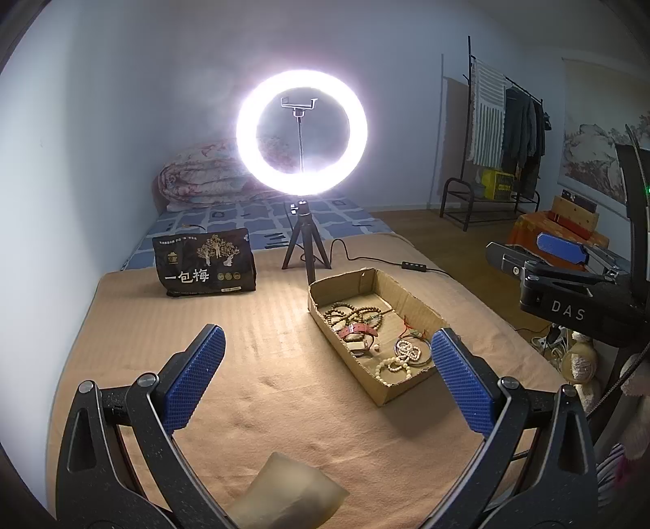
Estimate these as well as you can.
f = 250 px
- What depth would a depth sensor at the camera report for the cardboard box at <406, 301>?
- 463 millimeters
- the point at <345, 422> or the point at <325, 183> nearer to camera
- The point at <345, 422>
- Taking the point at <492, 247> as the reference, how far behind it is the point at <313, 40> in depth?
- 1106 millimeters
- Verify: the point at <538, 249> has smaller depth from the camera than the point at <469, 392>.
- No
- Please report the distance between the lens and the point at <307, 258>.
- 557 millimeters
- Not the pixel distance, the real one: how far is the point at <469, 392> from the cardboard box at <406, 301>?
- 411 millimeters
